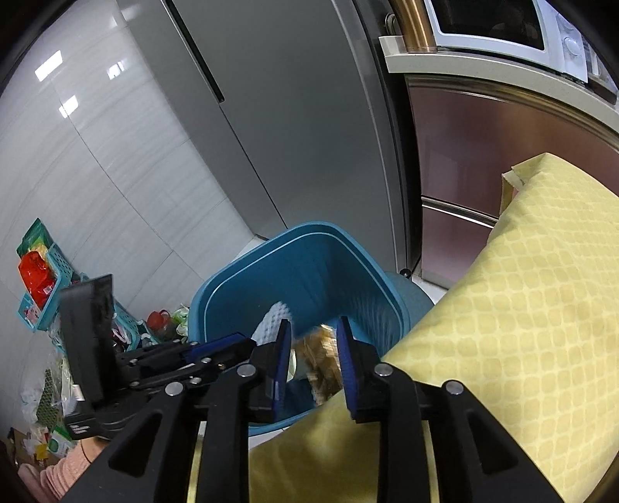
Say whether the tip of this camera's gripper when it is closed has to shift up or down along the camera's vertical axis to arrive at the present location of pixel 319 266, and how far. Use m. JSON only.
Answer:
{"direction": "up", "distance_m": 0.038}

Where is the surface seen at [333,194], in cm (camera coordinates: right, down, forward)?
(6.4, -21.3, 65.9)

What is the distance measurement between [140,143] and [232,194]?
558 mm

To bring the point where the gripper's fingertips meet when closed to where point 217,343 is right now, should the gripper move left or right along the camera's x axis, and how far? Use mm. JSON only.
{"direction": "left", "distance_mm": 83}

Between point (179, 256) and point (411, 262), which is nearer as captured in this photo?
point (411, 262)

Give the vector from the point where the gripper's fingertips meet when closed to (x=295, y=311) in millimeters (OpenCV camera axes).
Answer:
(-25, 29, 227)

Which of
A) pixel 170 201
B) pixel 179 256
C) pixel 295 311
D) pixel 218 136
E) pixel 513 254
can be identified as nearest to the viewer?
pixel 513 254

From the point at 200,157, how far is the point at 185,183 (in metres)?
0.149

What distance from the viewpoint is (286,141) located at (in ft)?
1.922

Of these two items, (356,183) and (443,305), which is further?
(356,183)

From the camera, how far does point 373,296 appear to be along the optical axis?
0.232 m

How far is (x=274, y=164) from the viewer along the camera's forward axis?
0.713 m

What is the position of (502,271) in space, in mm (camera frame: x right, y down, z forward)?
(109, 2, 103)

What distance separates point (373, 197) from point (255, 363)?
21.83 inches

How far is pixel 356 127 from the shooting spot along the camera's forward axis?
42.3 cm

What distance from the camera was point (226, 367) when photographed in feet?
0.532

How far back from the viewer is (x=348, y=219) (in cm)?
70.8

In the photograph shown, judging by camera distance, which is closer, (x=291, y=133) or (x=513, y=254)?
(x=513, y=254)

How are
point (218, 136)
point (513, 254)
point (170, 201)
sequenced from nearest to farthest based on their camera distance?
point (513, 254) < point (218, 136) < point (170, 201)

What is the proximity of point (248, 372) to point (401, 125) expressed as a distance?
1.914 ft

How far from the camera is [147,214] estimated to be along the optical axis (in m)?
0.923

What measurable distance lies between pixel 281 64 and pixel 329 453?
606mm

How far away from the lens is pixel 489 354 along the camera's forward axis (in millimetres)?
84

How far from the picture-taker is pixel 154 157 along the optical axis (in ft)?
2.744

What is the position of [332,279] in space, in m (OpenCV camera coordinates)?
(0.029, 0.016, 0.323)

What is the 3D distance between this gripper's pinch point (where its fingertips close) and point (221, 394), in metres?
0.071

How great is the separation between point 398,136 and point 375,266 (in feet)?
1.429
